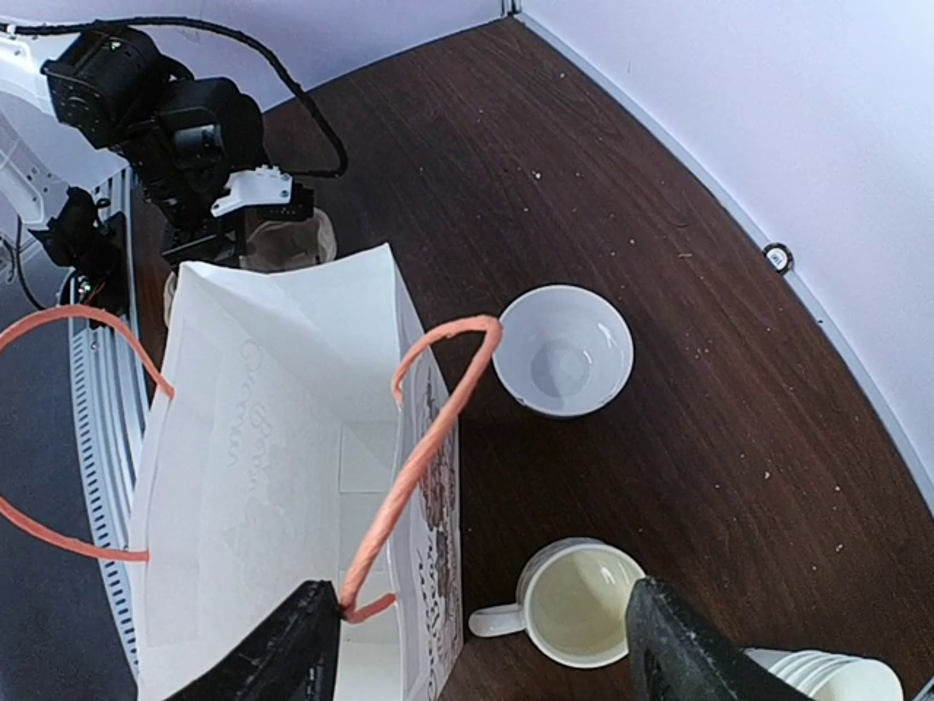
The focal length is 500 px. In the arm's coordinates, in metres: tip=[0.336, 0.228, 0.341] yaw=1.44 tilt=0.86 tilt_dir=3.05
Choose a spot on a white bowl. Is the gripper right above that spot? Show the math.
White bowl: pixel (562, 358)
Spot straight below the gripper: (502, 578)
Error right in the image ≈ 0.060 m
Error up in the image ≈ 0.194 m
Image right, in the arm's axes = (cos(yaw), sin(yaw)) = (cos(1.44), sin(1.44)) = (0.130, 0.991)
Image up, in the arm's axes = (-sin(yaw), cos(yaw)) = (-0.991, 0.130)
Move = error right × image right + error up × image up = 0.060 × (0.130, 0.991) + 0.194 × (-0.991, 0.130) = (-0.184, 0.085) m
Target = tip + move = (0.336, 0.228) + (-0.184, 0.085) = (0.152, 0.313) m
Length of the move = √((-0.184)² + 0.085²) = 0.203 m
Lined up (within 0.02 m)? 0.203 ≥ 0.02, so no
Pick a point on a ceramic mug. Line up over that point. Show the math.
Ceramic mug: pixel (578, 580)
Spot straight below the gripper: (502, 578)
Error right in the image ≈ 0.055 m
Error up in the image ≈ -0.003 m
Image right, in the arm's axes = (cos(yaw), sin(yaw)) = (cos(1.44), sin(1.44)) = (0.130, 0.991)
Image up, in the arm's axes = (-sin(yaw), cos(yaw)) = (-0.991, 0.130)
Move = error right × image right + error up × image up = 0.055 × (0.130, 0.991) + (-0.003) × (-0.991, 0.130) = (0.010, 0.054) m
Target = tip + move = (0.336, 0.228) + (0.010, 0.054) = (0.346, 0.282) m
Length of the move = √(0.010² + 0.054²) = 0.055 m
Lined up before moving (within 0.02 m)? 0.055 ≥ 0.02, so no
